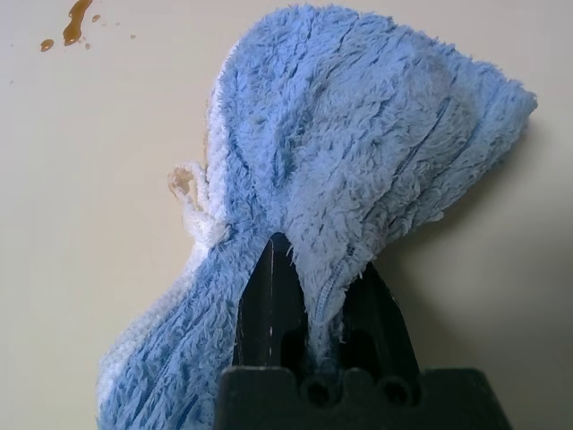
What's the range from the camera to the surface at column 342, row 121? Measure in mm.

104 mm

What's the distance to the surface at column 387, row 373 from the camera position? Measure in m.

0.068 m

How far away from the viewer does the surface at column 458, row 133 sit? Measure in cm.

9.9 cm

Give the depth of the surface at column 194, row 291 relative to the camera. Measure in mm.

108 mm

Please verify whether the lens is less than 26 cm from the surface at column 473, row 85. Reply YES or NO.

YES

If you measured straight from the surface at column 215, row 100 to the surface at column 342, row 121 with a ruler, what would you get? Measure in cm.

4.9 cm

